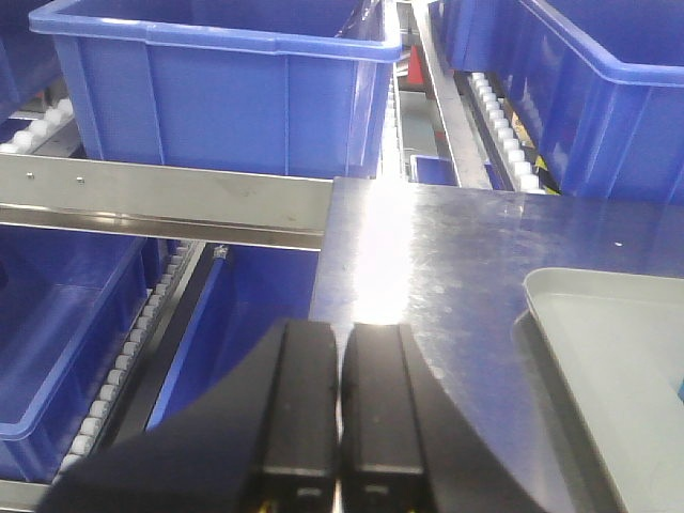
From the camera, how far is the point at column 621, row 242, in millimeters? Depth: 466 mm.
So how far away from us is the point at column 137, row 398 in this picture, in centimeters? I'd say 97.5 cm.
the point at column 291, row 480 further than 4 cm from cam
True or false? True
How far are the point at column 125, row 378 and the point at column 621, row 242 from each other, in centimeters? About 88.5 cm, straight-line.
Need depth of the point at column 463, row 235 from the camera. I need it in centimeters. It's about 45.2 cm away.
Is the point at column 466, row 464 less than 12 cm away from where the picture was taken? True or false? True
